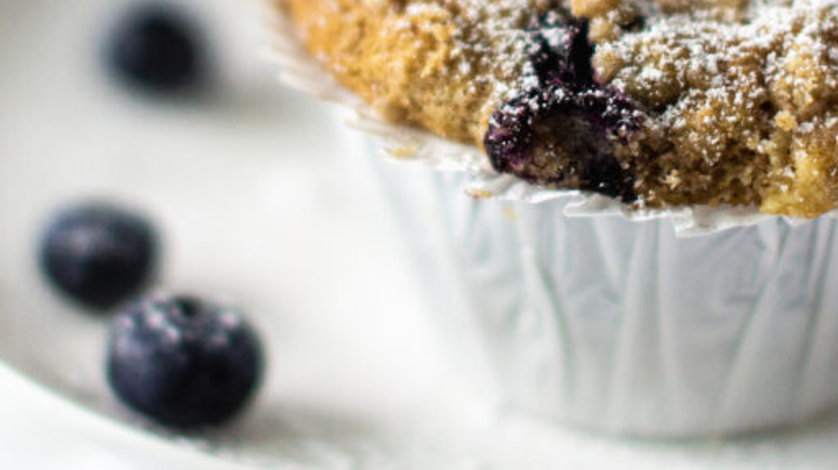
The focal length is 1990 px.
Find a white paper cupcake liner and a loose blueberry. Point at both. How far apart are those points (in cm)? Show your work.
White paper cupcake liner: pixel (633, 282), depth ≈ 17.4 cm
Loose blueberry: pixel (182, 361), depth ≈ 17.4 cm
Offset in the image plane ≈ 4.0 cm
Depth offset = 17.4 - 17.4 = 0.0 cm
Total distance = √(offset in the image plane² + depth offset²) = √(4.0² + 0.0²) = 4.0 cm
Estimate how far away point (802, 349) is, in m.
0.18
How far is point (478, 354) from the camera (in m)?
0.19
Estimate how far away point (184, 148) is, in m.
0.23
